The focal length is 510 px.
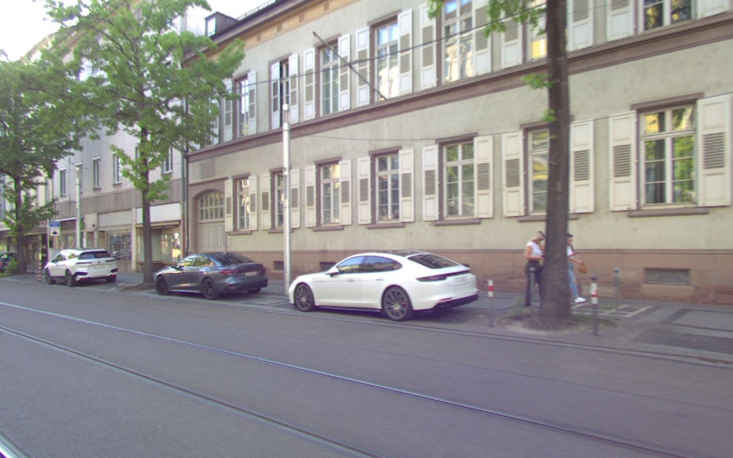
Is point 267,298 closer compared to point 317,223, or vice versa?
point 267,298

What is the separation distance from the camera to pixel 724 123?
11.1 metres

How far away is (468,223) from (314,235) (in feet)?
22.9

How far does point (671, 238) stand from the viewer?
11.8 meters

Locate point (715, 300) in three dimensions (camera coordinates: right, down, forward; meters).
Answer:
(7.65, 1.51, 11.11)

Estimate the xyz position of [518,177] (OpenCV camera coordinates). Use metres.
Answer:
(4.26, -1.39, 14.34)

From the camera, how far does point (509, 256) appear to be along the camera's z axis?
1448 centimetres

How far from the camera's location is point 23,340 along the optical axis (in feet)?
28.8

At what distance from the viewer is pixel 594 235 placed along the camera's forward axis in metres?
13.0

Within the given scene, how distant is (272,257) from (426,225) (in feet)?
26.2

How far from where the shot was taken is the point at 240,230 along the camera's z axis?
946 inches

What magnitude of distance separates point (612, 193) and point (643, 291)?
2.43m

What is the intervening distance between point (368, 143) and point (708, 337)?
40.7 ft

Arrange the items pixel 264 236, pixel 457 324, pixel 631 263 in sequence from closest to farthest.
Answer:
pixel 457 324 → pixel 631 263 → pixel 264 236

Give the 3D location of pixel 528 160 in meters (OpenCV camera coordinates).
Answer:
(4.55, -1.86, 14.40)

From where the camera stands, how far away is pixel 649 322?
30.3 ft

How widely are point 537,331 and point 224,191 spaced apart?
18375mm

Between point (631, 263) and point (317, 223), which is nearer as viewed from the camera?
point (631, 263)

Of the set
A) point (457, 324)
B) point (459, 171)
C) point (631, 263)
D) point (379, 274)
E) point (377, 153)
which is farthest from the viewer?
point (377, 153)

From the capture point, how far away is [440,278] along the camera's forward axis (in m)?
10.2

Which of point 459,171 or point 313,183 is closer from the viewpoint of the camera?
point 459,171

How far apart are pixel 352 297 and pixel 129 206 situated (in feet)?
80.2

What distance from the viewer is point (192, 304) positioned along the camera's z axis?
49.9ft
